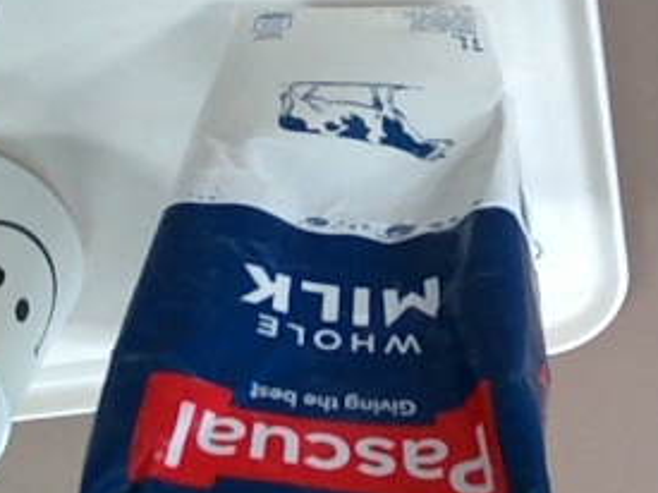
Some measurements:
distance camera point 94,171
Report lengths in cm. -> From where the picture was taken, point 94,171 is about 34.3 cm away.
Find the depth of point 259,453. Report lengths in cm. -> The distance between the lens and point 259,453 is 13.6 cm.
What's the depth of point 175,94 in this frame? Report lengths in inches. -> Point 175,94 has a depth from the camera of 12.6 in.
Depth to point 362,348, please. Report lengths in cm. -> Along the camera's viewing axis, point 362,348 is 15.4 cm out.
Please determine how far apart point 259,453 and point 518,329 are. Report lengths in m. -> Between point 259,453 and point 518,329, the distance is 0.048 m.
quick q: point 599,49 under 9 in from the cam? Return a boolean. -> False
